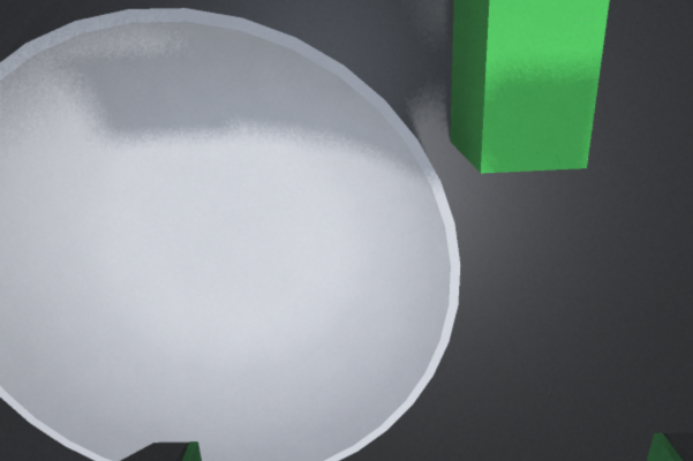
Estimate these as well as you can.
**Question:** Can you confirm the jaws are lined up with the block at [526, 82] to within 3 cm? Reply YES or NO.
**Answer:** NO

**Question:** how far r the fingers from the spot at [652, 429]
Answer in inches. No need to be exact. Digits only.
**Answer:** 9

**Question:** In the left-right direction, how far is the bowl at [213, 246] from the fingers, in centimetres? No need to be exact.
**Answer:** 7 to the left

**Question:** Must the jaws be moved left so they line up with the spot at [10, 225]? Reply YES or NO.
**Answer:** YES

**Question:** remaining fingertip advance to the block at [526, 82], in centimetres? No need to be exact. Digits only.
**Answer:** 9

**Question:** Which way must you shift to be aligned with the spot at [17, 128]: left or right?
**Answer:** left

